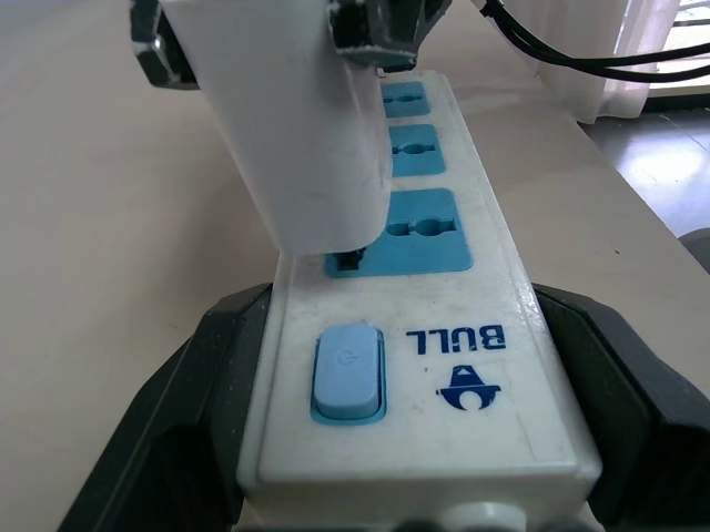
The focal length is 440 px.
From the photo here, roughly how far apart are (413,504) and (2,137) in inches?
11.82

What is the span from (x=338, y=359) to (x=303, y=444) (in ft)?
0.050

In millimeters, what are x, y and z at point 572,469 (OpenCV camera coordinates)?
(31, 29, 61)

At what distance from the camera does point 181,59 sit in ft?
0.207

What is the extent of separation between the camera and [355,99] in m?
0.066

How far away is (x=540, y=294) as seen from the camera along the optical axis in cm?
9.4

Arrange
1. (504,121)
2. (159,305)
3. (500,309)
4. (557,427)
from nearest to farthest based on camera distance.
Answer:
(557,427), (500,309), (159,305), (504,121)

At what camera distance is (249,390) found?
0.251ft

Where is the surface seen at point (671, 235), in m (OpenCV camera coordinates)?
(0.111, -0.011, 0.152)

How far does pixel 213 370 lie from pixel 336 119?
4.3 cm

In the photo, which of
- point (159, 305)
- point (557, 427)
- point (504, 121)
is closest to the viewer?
point (557, 427)

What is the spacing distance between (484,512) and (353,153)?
0.059 m

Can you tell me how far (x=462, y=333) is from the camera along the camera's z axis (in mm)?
80

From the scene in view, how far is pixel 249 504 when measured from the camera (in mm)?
70

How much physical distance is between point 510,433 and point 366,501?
0.080ft

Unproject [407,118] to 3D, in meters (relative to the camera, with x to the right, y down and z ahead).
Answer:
(0.018, -0.053, 0.155)

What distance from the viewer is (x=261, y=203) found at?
0.251ft

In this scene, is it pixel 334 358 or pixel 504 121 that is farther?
pixel 504 121

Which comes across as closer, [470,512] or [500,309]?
[470,512]

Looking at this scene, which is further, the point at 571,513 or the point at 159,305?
the point at 159,305

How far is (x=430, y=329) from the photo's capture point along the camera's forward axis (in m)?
0.082

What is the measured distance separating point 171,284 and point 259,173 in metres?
0.094

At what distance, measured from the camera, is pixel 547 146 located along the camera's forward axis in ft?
0.653
